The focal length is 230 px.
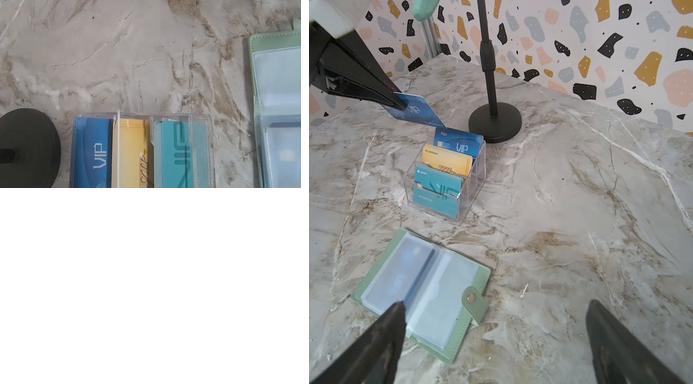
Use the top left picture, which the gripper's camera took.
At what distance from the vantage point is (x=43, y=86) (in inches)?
11.72

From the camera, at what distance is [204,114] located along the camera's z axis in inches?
9.72

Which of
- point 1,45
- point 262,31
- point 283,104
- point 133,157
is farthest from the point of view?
point 1,45

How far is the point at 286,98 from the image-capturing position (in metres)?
0.228

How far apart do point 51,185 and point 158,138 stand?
0.156m

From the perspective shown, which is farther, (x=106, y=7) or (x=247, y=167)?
(x=106, y=7)

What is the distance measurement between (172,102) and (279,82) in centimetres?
9.9

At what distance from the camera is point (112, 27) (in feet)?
0.952

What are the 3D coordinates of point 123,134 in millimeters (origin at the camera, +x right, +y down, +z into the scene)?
(-25, 34, 204)

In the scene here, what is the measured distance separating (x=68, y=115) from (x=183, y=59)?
15.3cm

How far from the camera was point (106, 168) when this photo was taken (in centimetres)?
20.9

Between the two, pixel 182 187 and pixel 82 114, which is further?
pixel 82 114

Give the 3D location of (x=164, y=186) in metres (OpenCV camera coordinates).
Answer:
(0.010, 0.071, 0.197)

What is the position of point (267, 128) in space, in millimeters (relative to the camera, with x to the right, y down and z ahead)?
(101, 28, 224)

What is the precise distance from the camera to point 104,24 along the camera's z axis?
29.3cm

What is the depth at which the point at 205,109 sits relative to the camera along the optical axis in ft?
0.822

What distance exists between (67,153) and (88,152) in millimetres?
88

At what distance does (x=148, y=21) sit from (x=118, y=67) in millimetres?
63

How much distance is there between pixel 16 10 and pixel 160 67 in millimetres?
245

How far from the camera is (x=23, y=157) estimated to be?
26.5cm

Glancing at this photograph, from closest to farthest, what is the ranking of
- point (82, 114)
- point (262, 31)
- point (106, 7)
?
point (262, 31) → point (82, 114) → point (106, 7)

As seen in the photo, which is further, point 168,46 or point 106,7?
point 106,7

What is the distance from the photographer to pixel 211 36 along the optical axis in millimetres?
261
